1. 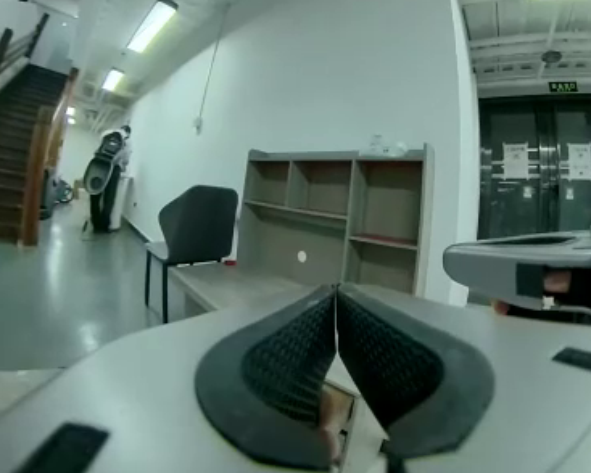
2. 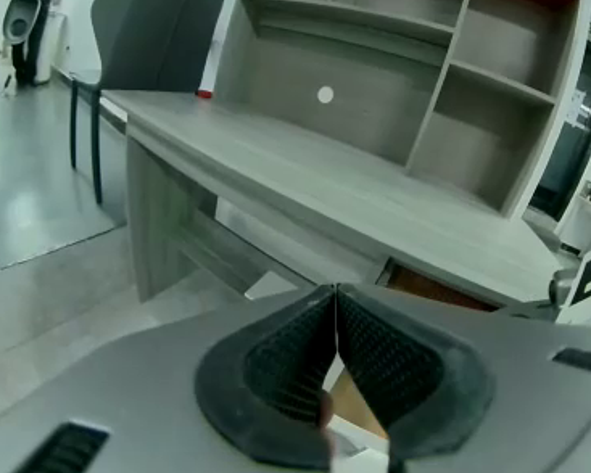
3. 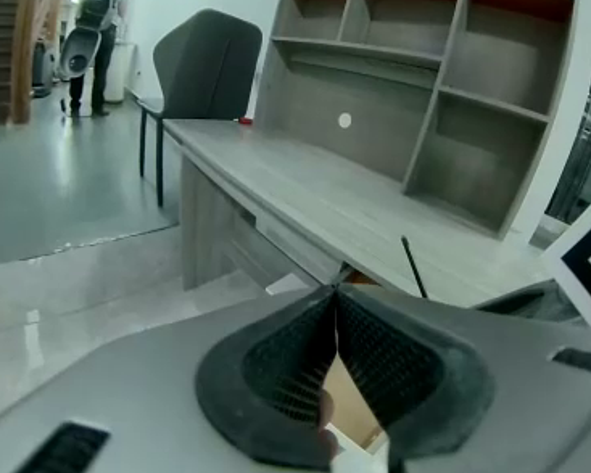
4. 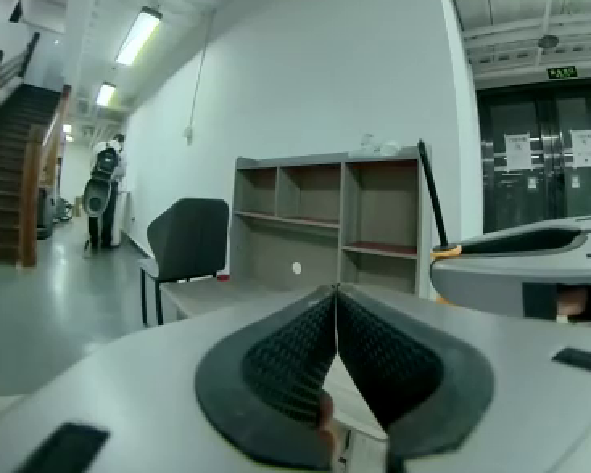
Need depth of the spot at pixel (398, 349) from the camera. Roughly 0.08 m from the viewpoint.
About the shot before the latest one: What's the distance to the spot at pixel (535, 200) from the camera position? Somewhere near 0.43 m.
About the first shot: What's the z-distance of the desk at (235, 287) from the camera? Depth: 1.01 m.
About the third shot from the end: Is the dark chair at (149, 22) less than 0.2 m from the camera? no
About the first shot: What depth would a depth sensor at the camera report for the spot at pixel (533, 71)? 1.58 m or so.
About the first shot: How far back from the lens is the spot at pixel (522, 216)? Somewhere near 2.31 m.
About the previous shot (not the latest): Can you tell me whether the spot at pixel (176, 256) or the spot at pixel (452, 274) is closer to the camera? The spot at pixel (452, 274), I think.
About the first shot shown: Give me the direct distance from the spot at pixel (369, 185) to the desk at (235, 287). Somewhere around 0.67 m.
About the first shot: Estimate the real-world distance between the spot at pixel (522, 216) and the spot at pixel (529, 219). Close to 0.09 m.
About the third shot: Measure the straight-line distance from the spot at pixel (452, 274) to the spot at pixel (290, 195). I get 0.30 m.
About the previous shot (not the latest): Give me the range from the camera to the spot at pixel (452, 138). The spot at pixel (452, 138) sits about 0.51 m away.
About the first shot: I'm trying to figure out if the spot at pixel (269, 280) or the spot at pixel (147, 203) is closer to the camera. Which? Looks like the spot at pixel (269, 280).
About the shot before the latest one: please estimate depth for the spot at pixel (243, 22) Roughly 0.66 m.
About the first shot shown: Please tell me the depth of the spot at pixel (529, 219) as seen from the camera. Roughly 2.26 m from the viewpoint.
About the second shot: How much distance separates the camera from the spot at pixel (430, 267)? It's about 0.23 m away.
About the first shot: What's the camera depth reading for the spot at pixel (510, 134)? It's roughly 2.21 m from the lens.
